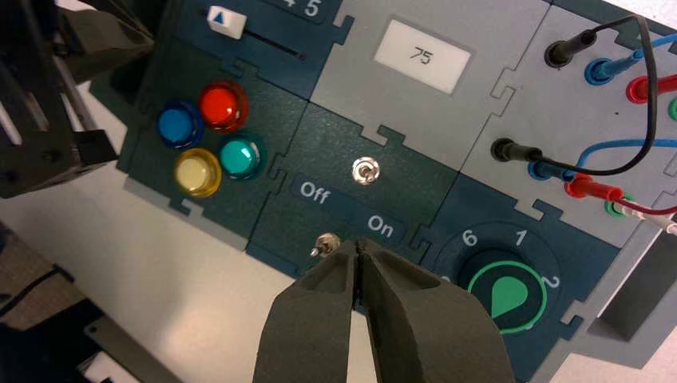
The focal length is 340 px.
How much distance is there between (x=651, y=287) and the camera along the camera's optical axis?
0.642ft

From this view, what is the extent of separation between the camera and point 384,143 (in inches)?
7.97

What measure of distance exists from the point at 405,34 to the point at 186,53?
137mm

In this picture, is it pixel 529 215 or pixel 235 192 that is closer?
pixel 529 215

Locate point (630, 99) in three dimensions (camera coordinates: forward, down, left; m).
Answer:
(0.176, -0.049, -0.156)

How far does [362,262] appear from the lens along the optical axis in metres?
0.122

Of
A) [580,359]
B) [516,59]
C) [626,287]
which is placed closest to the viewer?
[516,59]

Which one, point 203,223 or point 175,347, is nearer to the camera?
point 203,223

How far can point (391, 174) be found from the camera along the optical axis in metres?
0.204

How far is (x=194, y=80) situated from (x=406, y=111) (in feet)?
0.444

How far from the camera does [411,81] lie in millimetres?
195

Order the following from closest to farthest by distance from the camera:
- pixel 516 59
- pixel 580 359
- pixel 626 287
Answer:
pixel 516 59 → pixel 626 287 → pixel 580 359

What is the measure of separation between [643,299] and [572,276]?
0.045 m

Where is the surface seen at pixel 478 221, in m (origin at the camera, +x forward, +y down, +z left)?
(0.200, 0.017, -0.086)

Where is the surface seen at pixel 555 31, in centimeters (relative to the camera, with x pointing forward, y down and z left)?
(17.9, -8.6, -11.8)

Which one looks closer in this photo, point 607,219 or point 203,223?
point 607,219

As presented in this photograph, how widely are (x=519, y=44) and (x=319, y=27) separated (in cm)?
11.1

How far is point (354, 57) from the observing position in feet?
0.650

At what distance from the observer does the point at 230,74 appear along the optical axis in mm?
212

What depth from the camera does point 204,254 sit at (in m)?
0.329

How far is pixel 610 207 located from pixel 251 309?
0.964ft

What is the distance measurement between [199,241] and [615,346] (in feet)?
1.065

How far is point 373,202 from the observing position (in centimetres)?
20.9
